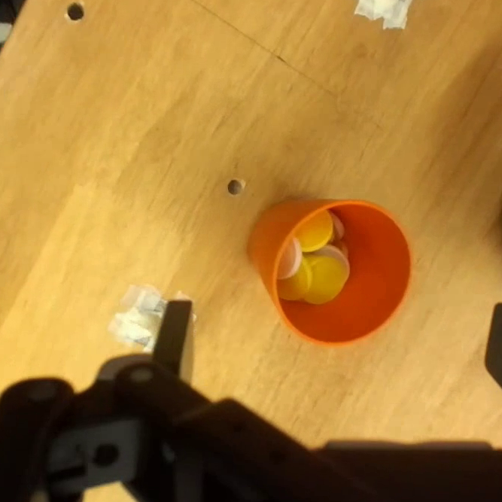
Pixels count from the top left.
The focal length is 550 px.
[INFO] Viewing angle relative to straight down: 20 degrees
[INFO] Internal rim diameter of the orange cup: 2.8 inches
